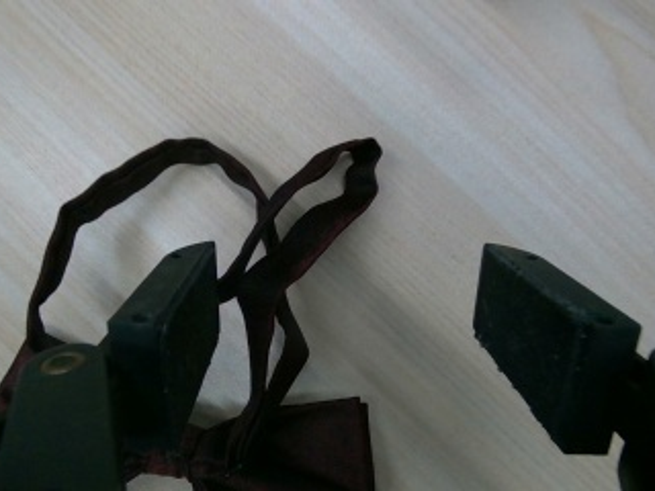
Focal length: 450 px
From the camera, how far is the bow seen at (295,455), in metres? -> 0.136 metres
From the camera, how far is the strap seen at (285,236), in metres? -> 0.134 metres
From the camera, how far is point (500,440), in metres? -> 0.144 metres
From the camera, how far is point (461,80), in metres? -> 0.148 metres
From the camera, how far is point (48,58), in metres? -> 0.150 metres
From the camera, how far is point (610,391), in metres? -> 0.071 metres
